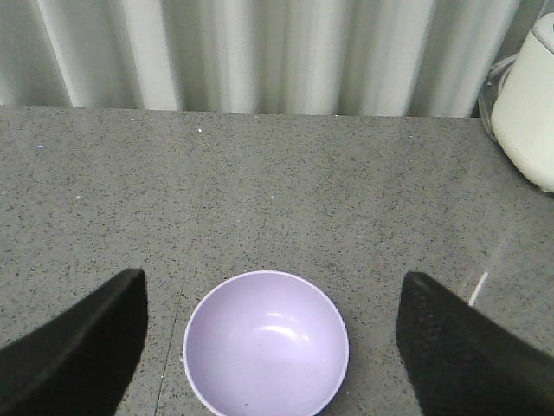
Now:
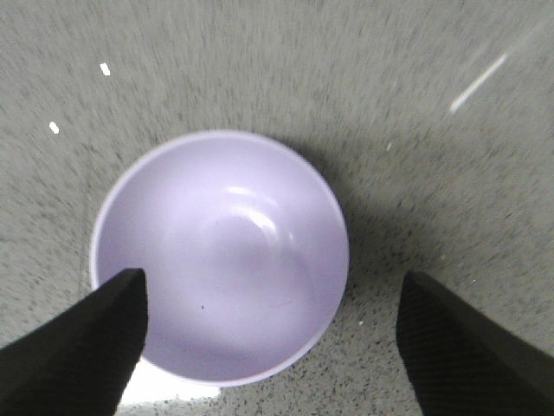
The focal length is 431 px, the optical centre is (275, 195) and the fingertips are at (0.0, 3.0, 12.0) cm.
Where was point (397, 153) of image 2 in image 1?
[387, 306]
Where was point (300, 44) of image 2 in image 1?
[319, 237]
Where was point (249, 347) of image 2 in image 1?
out of view
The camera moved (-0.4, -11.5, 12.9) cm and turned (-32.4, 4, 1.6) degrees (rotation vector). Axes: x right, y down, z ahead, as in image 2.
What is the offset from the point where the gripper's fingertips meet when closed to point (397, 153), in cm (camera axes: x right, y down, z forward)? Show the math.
In image 1: (387, 306)
Lens distortion: small
With the camera's turn undone = (387, 306) rotated by (32.4, -4, -1.6) degrees = (356, 53)
Parallax in y = 53 - 153 = -100 px
Pixels from centre = 53 - 195 = -142 px
Depth = (focal length * move down - pixels from centre * move ahead) / parallax = (431 * (-11.5) - (-142) * 12.9) / (-100) = (-4956.5 - (-1831.8)) / (-100) = -3124.7 / (-100) = 31.2 cm
Right of the camera = (x - centre x) * depth / focal length = (397 - 275) * 31.2 / 431 = 8.8 cm
Down from the camera = (y - centre y) * depth / focal length = (153 - 195) * 31.2 / 431 = -3.0 cm
From the fingertips = (right, down, depth) - fingertips = (8.8, -3.0, 31.2) - (0.0, 3.0, 12.0) = (8.8, -6.0, 19.2) cm
Between the fingers? no
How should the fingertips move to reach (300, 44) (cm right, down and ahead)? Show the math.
In image 1: (319, 237)
Lens distortion: small
With the camera's turn undone = (319, 237) rotated by (32.4, -4, -1.6) degrees = (289, -24)
Parallax in y = -24 - 44 = -68 px
Pixels from centre = -24 - 195 = -219 px
Depth = (focal length * move down - pixels from centre * move ahead) / parallax = (431 * (-11.5) - (-219) * 12.9) / (-68) = (-4956.5 - (-2825.1)) / (-68) = -2131.4 / (-68) = 31.3 cm
Right of the camera = (x - centre x) * depth / focal length = (300 - 275) * 31.3 / 431 = 1.8 cm
Down from the camera = (y - centre y) * depth / focal length = (44 - 195) * 31.3 / 431 = -11.0 cm
From the fingertips = (right, down, depth) - fingertips = (1.8, -11.0, 31.3) - (0.0, 3.0, 12.0) = (1.8, -14.0, 19.3) cm
Between the fingers? no
